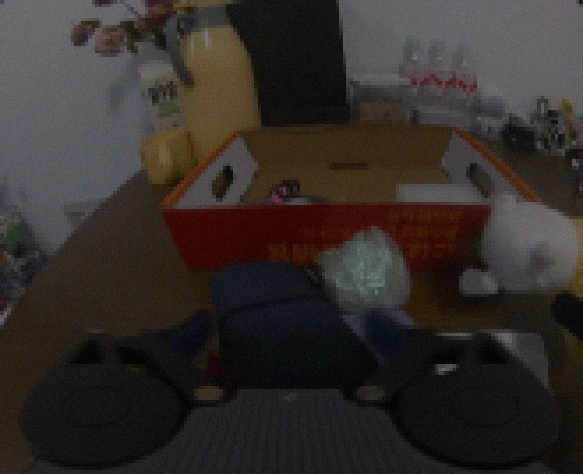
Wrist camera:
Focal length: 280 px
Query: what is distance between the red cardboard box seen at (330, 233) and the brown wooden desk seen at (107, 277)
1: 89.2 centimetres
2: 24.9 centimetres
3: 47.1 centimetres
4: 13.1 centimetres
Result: 2: 24.9 centimetres
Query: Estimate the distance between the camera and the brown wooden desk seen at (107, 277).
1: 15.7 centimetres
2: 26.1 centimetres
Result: 2: 26.1 centimetres
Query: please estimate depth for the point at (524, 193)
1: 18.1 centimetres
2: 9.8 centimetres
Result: 1: 18.1 centimetres
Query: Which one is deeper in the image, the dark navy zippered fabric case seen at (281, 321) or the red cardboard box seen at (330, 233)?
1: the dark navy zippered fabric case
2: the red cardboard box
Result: 2: the red cardboard box
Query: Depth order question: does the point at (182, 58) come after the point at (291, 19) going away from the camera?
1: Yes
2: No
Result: 2: No
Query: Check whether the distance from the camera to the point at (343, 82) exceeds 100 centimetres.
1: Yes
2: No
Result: 2: No
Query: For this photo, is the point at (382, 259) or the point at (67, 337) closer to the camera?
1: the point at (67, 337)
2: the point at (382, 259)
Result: 2: the point at (382, 259)
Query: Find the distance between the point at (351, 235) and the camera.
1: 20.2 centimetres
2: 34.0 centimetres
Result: 1: 20.2 centimetres
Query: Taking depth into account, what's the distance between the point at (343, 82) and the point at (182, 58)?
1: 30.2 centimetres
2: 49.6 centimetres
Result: 1: 30.2 centimetres
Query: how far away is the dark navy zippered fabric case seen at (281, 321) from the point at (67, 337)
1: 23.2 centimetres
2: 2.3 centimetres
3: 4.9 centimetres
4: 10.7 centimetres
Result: 1: 23.2 centimetres
